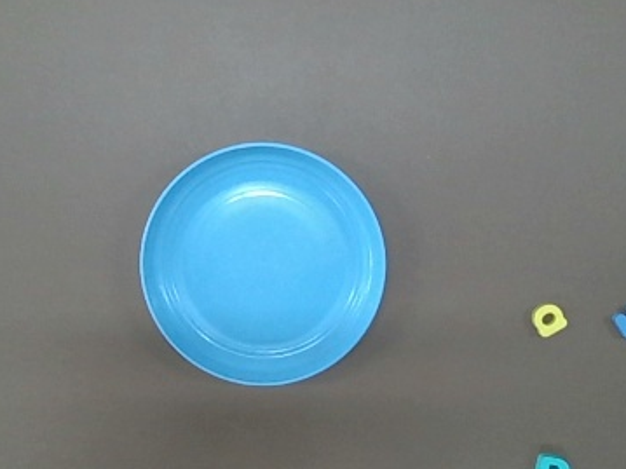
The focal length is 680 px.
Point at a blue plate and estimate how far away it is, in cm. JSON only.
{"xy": [262, 264], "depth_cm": 56.3}
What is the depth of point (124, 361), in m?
0.583
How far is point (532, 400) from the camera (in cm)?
57.3
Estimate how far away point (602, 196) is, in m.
0.552
